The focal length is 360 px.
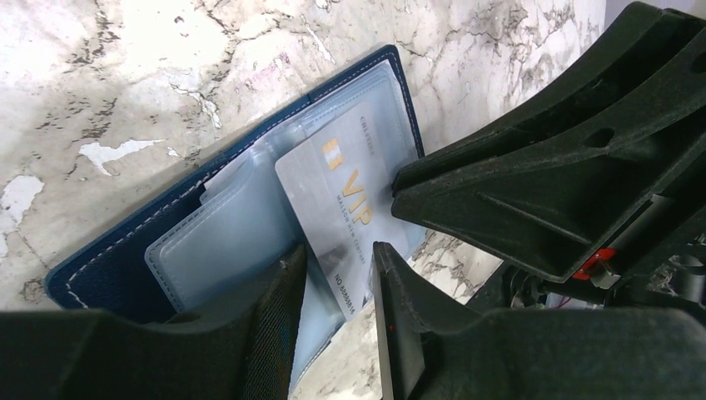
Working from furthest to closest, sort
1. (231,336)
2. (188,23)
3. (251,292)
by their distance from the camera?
1. (188,23)
2. (251,292)
3. (231,336)

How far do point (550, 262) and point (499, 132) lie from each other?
0.200ft

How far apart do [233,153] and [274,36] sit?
1.84 inches

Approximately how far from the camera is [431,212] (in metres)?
0.157

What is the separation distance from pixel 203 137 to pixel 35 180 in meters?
0.045

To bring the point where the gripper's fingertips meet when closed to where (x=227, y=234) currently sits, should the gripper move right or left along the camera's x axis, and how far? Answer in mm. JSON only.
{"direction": "left", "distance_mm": 36}

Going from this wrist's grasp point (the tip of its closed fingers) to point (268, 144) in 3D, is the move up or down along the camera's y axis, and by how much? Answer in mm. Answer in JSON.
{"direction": "up", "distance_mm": 40}

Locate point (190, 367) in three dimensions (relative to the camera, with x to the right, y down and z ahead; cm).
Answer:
(-2.3, 2.2, 4.9)

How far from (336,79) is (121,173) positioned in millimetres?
90

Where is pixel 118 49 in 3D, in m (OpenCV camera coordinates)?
(-0.066, -0.043, 0.098)

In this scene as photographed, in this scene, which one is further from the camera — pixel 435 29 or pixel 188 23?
pixel 435 29

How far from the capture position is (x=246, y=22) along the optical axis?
12.4 cm

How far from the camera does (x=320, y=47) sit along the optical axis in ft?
0.487

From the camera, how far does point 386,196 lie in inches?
6.87

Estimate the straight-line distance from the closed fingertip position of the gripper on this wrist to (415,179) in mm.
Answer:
49

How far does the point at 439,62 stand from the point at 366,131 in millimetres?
86

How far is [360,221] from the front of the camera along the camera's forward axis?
0.162 metres

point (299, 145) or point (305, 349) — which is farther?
point (305, 349)

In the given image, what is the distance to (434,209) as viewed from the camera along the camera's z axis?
15.5 centimetres

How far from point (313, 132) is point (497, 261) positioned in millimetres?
246

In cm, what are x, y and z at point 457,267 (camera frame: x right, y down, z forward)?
(7.5, 4.6, 26.7)

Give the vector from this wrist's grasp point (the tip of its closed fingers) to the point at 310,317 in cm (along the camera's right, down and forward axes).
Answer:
(-1.3, 3.0, 0.6)

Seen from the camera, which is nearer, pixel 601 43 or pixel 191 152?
pixel 191 152

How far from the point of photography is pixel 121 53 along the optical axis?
0.099 metres

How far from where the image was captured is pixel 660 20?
0.127 m

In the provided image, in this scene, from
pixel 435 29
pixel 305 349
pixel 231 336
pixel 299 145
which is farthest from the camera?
pixel 435 29

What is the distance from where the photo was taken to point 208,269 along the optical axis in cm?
11.8
